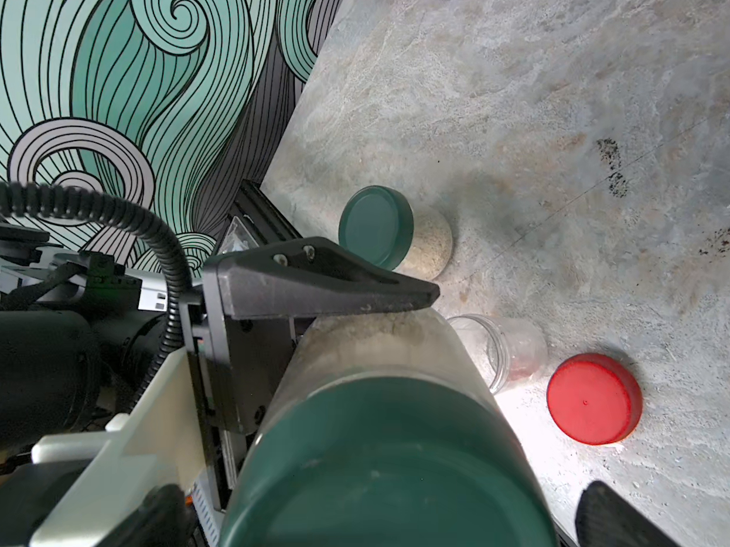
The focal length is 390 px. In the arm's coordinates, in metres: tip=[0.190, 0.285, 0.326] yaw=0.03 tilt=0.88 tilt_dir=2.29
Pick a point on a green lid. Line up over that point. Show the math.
Green lid: at (385, 541)
Where the gripper would land: (375, 504)
Offset right in the picture ≈ 0.013 m
Offset up in the picture ≈ 0.000 m
Picture right, in the arm's axes = (cos(yaw), sin(yaw)) = (cos(0.03), sin(0.03)) = (1.000, 0.030)
Picture up, in the arm's axes = (-sin(yaw), cos(yaw)) = (-0.030, 1.000)
Move = offset right × picture right + offset up × picture up = 0.013 × (1.000, 0.030) + 0.000 × (-0.030, 1.000) = (0.013, 0.000) m
Target = tip + move = (0.190, 0.285) + (0.013, 0.000) = (0.203, 0.285) m
Length of the move = √(0.013² + 0.000²) = 0.013 m
Lined up before the move (within 0.02 m)? 0.013 < 0.02, so yes
